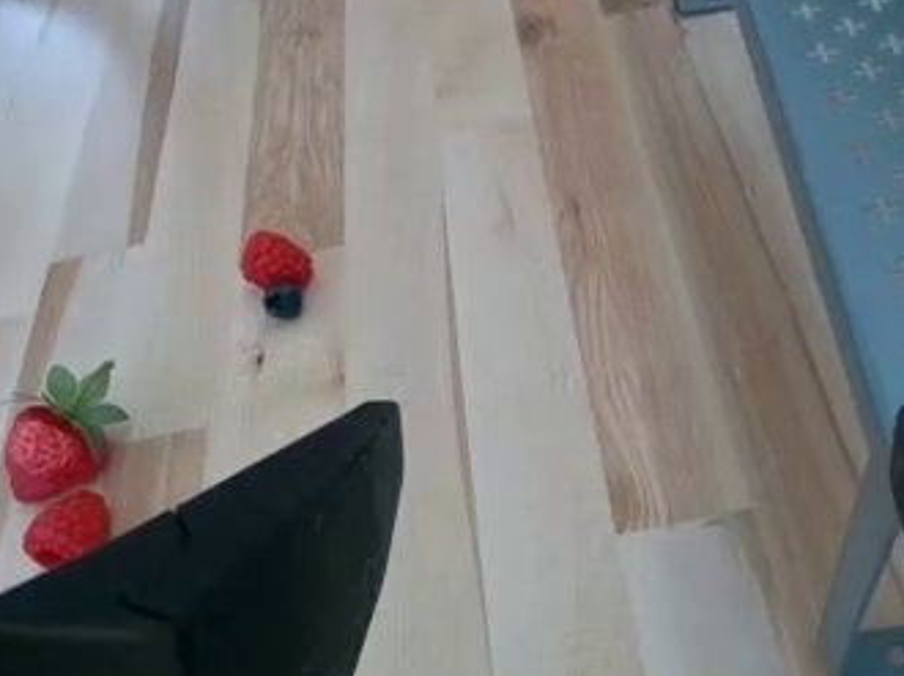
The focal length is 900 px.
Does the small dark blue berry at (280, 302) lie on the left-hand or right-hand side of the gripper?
left

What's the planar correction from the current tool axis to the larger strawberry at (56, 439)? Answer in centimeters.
18.6cm to the left and 9.8cm down

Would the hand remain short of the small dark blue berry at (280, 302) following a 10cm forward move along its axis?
yes

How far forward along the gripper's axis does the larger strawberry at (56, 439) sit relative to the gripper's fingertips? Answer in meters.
0.170m

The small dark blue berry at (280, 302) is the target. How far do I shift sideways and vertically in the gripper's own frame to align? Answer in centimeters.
12.5cm to the left and 7.2cm down

